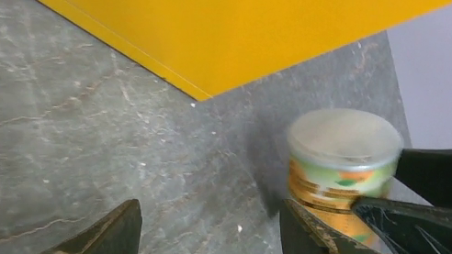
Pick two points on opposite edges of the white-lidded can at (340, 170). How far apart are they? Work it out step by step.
Actual size: about 6.8 cm
Opposite edges: (290, 156), (390, 185)
Apparent size = sqrt((390 - 290)^2 + (185 - 156)^2) = 104 px
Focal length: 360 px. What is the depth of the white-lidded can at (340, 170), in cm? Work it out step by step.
Depth = focal length * actual size / apparent size = 360 * 6.8 / 104 = 23.5 cm
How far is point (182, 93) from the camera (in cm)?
24.6
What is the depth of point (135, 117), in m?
0.214
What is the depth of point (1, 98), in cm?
16.0
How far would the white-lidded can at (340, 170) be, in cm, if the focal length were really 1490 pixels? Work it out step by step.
Depth = focal length * actual size / apparent size = 1490 * 6.8 / 104 = 97.4 cm
